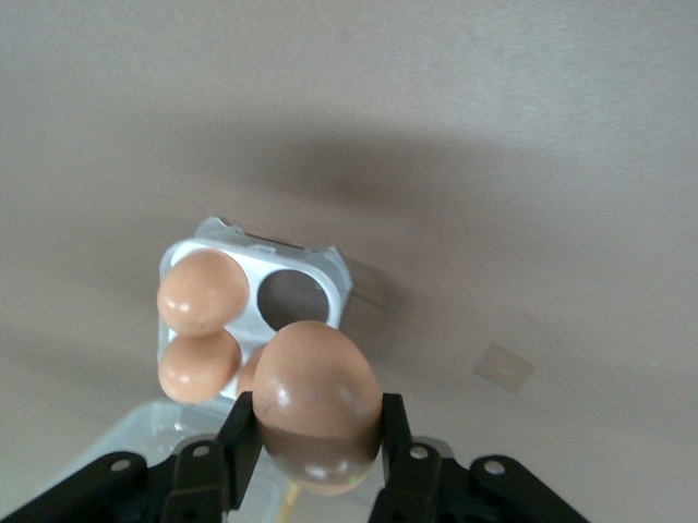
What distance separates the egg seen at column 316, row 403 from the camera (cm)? 12.9 centimeters.
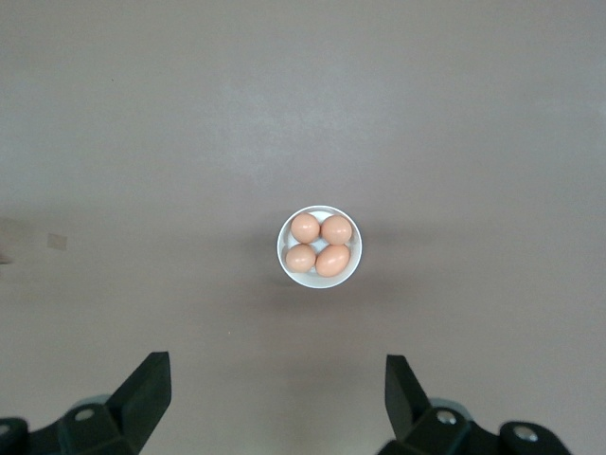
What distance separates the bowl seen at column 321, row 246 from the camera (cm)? 53.7 centimeters.
